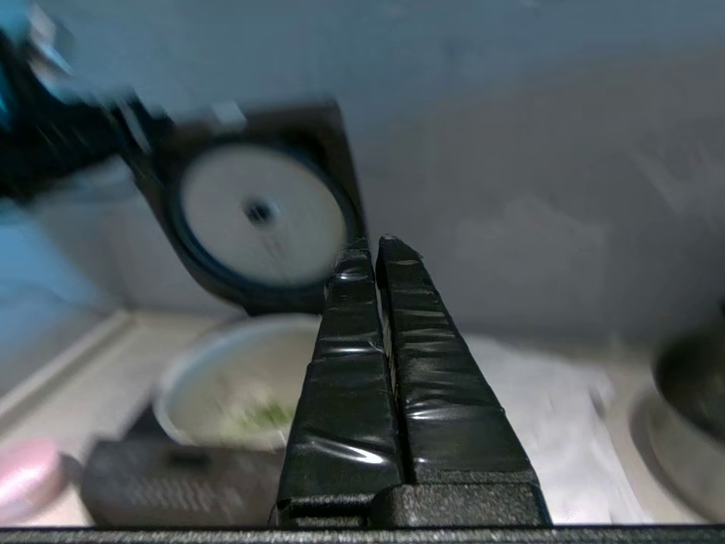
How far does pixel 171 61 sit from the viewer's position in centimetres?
77.5

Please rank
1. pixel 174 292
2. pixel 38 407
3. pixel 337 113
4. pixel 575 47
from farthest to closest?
pixel 174 292 > pixel 38 407 > pixel 575 47 > pixel 337 113

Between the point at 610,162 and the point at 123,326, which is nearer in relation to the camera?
the point at 610,162

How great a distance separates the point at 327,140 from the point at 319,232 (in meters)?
0.122

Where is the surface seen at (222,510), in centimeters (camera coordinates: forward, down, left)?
(36.6, 18.3, 10.8)

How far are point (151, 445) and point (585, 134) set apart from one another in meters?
0.613

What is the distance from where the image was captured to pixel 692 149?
1.976 ft

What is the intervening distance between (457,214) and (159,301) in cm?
66.3

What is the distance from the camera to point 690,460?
48.6 centimetres

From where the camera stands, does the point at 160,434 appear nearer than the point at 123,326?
Yes

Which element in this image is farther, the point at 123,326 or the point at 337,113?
the point at 123,326

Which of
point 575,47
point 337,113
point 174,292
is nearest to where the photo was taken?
point 337,113

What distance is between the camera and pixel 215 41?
73.8 cm

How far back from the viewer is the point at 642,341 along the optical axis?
73.0 cm

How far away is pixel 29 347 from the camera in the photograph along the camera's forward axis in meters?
0.823

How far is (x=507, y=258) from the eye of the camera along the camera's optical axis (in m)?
0.740

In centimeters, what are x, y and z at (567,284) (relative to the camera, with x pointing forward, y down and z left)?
(72.9, 1.9, -30.0)

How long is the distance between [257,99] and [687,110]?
0.576m

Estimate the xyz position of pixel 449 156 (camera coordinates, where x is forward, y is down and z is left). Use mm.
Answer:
(700, -164, -123)

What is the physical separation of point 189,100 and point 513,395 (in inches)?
26.94

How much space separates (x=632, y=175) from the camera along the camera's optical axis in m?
0.637

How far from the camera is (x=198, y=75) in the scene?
0.770 m

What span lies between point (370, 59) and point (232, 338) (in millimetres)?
425
